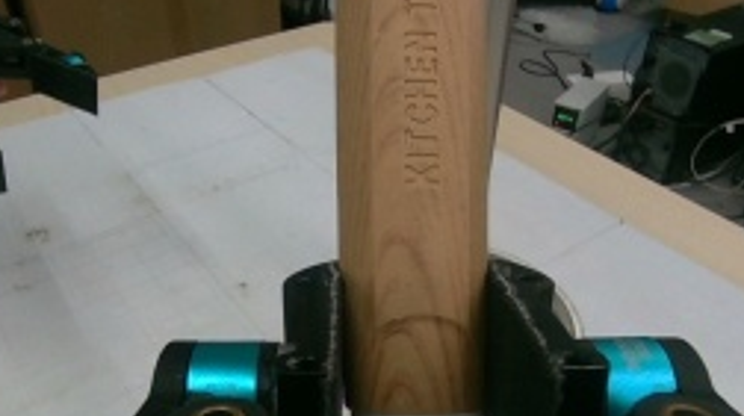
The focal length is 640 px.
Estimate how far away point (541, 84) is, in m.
2.177
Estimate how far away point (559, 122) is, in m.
1.724
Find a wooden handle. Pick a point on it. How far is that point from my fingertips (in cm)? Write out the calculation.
Where the fingertips would meet: at (395, 328), depth ≈ 11.2 cm
Wooden handle: at (411, 78), depth ≈ 9.2 cm
Ahead = object depth − fingertip depth = 9.2 − 11.2 = -2.0 cm
Right of the fingertips ≈ 0.1 cm
Down from the fingertips ≈ -3.7 cm
Straight-line distance = √(ahead² + right² + down²) = √((-2.0)² + 0.1² + (-3.7)²) = 4.2 cm
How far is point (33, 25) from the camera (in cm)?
170.5
